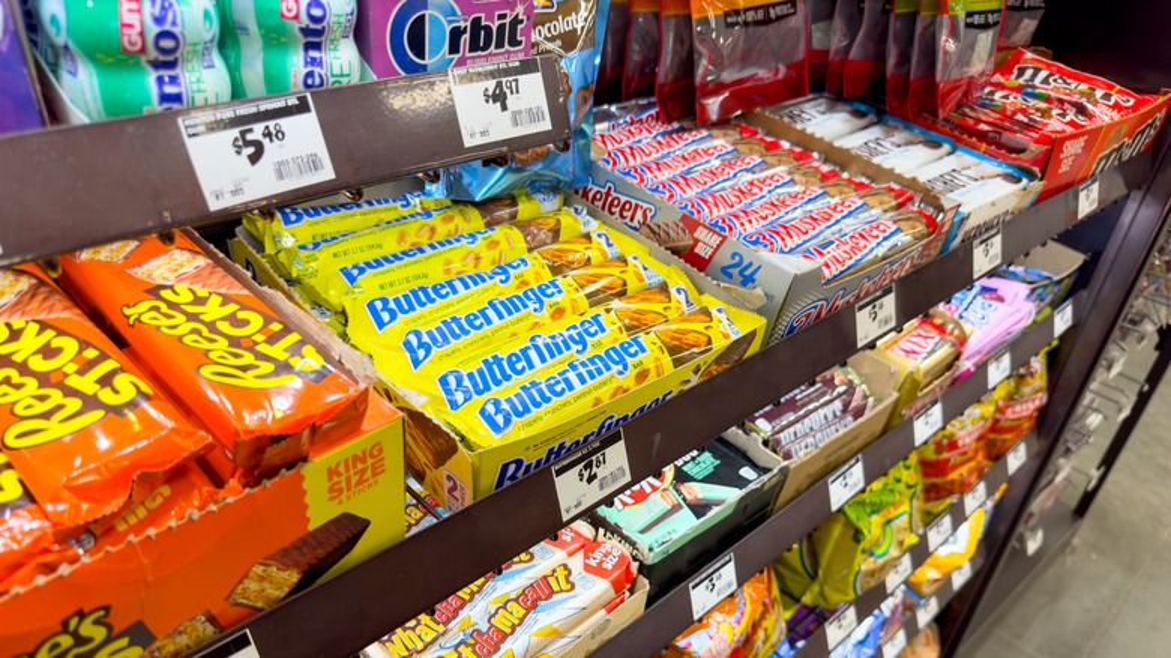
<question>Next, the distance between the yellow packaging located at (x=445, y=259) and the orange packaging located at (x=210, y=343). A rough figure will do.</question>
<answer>About 22 centimetres.</answer>
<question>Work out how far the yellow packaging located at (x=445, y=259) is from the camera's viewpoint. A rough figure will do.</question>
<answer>About 69 centimetres.</answer>
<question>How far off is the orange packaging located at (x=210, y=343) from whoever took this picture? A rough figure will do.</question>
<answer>About 48 centimetres.</answer>
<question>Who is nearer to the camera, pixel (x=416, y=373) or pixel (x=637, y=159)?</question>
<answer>Pixel (x=416, y=373).</answer>
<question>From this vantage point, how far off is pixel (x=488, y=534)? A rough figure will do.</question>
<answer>About 55 centimetres.</answer>
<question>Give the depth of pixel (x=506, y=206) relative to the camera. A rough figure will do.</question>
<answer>About 75 centimetres.</answer>
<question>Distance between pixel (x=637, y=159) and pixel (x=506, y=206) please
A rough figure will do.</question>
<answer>About 15 centimetres.</answer>
